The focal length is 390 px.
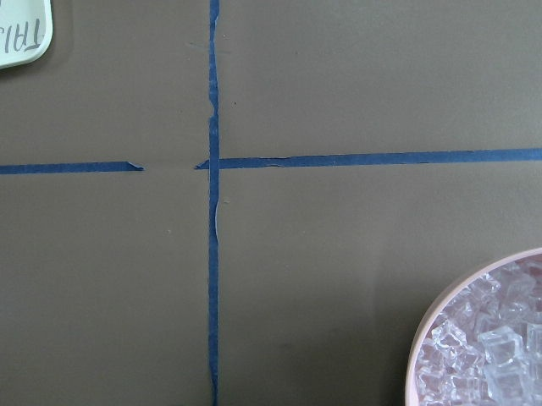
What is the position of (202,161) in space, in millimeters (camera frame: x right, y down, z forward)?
(-67, -39, 381)

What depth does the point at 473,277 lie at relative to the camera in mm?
246

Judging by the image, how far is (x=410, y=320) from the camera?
344mm

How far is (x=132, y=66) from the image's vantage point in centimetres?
39.6

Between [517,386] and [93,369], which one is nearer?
[517,386]

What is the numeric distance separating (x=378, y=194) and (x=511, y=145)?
11.7 centimetres

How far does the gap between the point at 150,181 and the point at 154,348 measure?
0.167 metres

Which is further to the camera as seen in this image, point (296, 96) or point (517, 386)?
point (296, 96)

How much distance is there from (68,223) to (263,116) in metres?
0.232

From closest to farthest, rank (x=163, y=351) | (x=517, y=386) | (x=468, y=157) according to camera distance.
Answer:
(x=517, y=386) → (x=468, y=157) → (x=163, y=351)

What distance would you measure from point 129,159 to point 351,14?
0.254 meters

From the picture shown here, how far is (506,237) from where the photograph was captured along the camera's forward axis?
13.03 inches

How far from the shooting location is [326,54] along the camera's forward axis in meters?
0.360

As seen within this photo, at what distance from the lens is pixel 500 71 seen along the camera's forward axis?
0.333 meters

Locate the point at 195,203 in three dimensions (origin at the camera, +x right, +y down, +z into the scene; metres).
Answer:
(-0.075, 0.002, 0.382)

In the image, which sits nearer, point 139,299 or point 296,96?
point 296,96

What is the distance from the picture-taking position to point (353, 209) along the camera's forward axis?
35.5 centimetres

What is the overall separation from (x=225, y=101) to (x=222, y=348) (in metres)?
0.237

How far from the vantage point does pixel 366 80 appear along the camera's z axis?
35.4cm

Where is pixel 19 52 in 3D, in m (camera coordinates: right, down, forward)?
(-0.270, -0.160, 0.416)

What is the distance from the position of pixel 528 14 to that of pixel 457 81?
79 millimetres

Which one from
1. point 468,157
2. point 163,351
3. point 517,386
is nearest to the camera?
point 517,386

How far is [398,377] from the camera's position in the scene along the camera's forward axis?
34.6 centimetres
